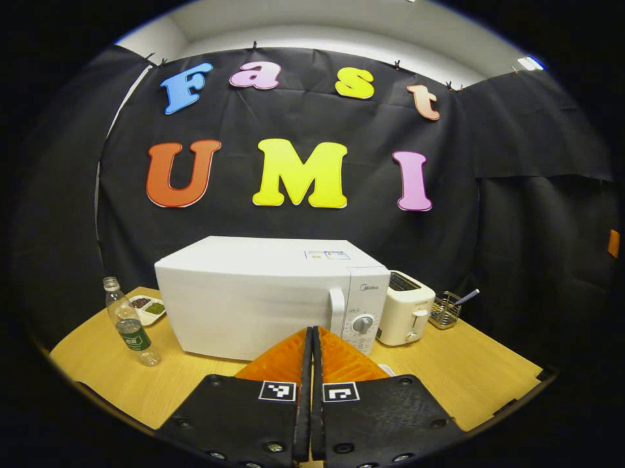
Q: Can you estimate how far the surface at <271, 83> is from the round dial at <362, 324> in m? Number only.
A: 1.005
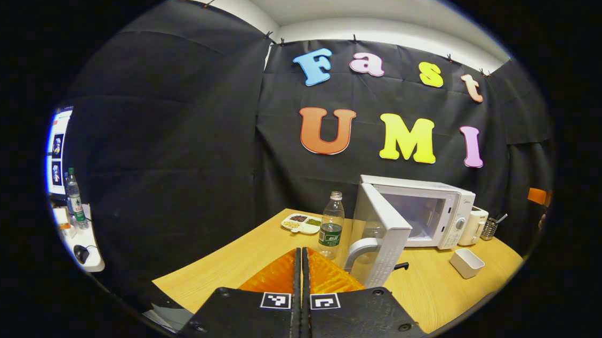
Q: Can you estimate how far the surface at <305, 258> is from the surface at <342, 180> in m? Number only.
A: 0.774
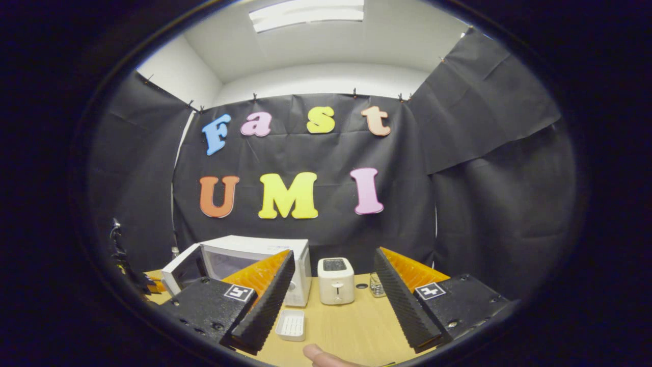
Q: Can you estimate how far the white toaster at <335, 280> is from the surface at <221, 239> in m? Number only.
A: 0.555
